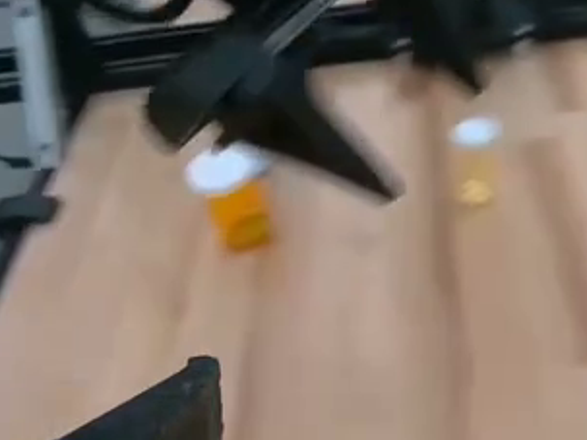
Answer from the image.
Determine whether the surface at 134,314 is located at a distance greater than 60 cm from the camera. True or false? false
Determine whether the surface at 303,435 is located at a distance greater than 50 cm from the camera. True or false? false
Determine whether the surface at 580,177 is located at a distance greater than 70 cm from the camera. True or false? false
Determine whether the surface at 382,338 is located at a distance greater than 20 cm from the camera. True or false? true
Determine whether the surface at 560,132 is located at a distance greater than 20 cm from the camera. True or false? true
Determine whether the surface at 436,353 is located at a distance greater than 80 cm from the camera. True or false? false
